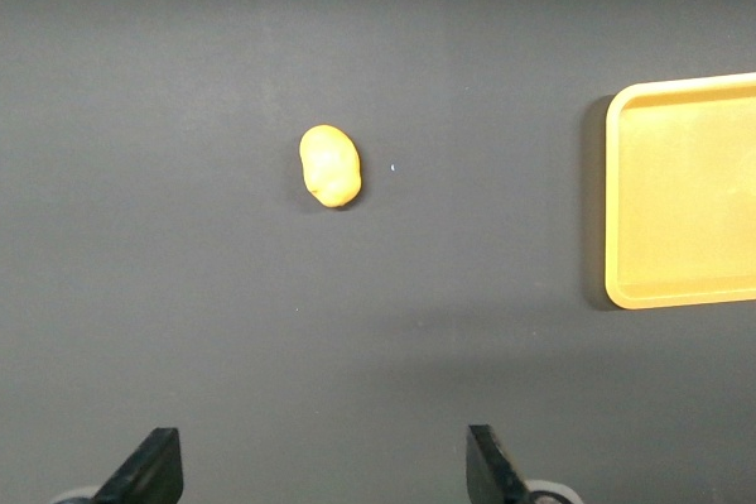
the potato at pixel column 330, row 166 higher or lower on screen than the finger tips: higher
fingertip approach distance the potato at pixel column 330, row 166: 0.40 m
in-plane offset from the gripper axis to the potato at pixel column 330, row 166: left 0.02 m; up 0.15 m
